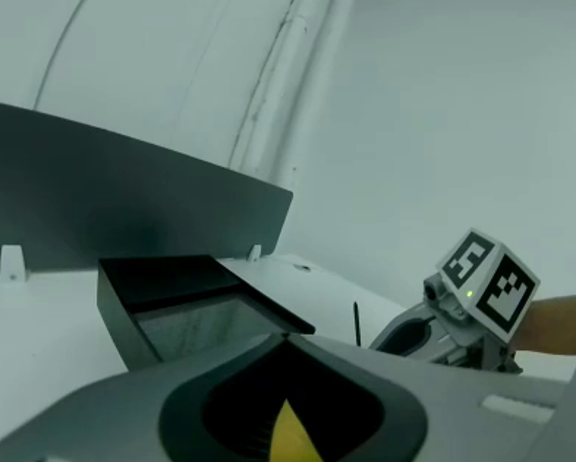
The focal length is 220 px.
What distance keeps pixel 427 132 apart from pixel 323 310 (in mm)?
740

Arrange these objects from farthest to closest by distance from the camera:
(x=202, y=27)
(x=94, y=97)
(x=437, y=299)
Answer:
(x=202, y=27) > (x=94, y=97) > (x=437, y=299)

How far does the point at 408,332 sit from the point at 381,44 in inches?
43.74

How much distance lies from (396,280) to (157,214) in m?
0.81

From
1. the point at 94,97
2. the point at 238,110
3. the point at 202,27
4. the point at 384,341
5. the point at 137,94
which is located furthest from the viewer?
the point at 238,110

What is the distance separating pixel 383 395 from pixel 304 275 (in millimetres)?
727

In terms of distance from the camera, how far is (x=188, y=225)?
0.47 metres

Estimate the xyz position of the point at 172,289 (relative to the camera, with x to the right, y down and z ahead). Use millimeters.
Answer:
(-155, 80, 272)

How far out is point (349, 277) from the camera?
87.4 centimetres

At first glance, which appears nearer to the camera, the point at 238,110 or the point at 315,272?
the point at 238,110

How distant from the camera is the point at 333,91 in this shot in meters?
0.87

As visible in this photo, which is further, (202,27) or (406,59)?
(406,59)

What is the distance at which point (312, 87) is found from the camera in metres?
0.76

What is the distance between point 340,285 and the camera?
796mm

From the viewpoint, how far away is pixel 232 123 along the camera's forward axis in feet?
2.03

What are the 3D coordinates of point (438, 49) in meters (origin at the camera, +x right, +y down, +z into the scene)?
(0.638, -0.757, 0.658)

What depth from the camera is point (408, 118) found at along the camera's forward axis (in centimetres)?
74.2

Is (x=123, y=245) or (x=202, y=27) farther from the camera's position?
(x=202, y=27)

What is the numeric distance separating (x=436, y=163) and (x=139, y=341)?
94.0 cm

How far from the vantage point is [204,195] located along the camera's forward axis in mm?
478

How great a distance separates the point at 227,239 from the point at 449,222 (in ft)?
2.50

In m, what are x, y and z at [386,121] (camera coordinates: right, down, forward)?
(0.391, -0.434, 0.781)

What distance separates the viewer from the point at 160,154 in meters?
0.36
